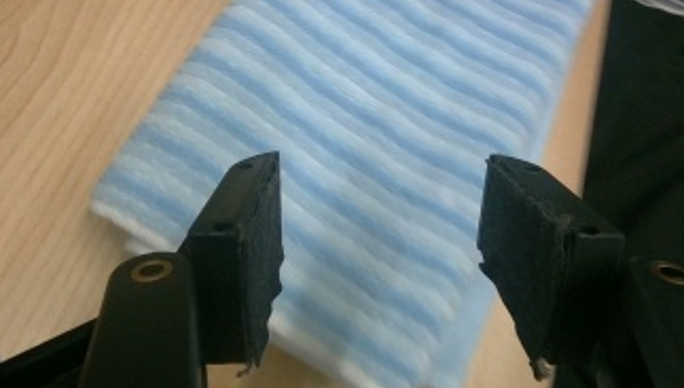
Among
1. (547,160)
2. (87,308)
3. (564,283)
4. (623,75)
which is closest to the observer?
(564,283)

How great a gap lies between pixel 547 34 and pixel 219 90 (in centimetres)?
17.0

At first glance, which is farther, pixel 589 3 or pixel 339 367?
pixel 589 3

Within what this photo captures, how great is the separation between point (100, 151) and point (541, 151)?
0.194m

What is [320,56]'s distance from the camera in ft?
0.700

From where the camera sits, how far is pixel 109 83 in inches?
7.77

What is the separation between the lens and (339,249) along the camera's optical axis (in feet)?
0.607

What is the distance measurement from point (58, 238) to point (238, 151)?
0.247ft

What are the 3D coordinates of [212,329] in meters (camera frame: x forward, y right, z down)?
(0.076, -0.021, 0.022)

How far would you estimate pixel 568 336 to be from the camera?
3.07 inches

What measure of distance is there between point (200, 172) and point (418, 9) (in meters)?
0.136

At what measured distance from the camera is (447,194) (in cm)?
19.9

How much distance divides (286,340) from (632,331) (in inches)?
4.94

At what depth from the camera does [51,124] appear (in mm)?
187

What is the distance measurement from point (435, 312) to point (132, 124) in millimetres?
146

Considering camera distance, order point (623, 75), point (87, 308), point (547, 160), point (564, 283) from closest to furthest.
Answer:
point (564, 283) → point (87, 308) → point (547, 160) → point (623, 75)

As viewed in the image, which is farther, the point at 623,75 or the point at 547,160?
the point at 623,75

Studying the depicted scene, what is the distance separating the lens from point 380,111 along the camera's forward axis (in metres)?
0.209

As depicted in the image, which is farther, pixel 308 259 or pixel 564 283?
pixel 308 259

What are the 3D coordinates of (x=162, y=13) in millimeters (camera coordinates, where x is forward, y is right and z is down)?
(213, -85, -85)

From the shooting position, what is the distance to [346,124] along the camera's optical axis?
0.669 ft

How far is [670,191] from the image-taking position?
0.257m

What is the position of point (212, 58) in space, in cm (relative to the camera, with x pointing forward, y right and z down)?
(20.5, -5.8, -6.1)
